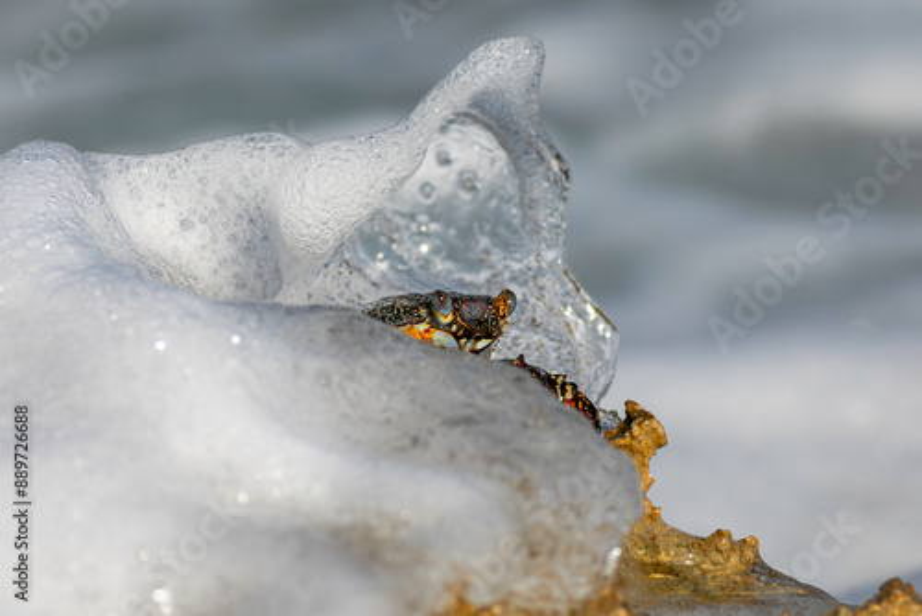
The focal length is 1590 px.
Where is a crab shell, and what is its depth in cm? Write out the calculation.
Position in the image: (449, 318)
Opposite edges: (364, 310), (506, 319)
Apparent size = √((506 - 364)² + (319 - 310)²) = 142 px
True size ≈ 4.8 cm
Depth = focal length × true size / apparent size = 1590 × 4.8 / 142 = 53.7 cm
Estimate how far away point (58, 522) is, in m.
0.444
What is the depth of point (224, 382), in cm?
45.8
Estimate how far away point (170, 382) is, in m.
0.458
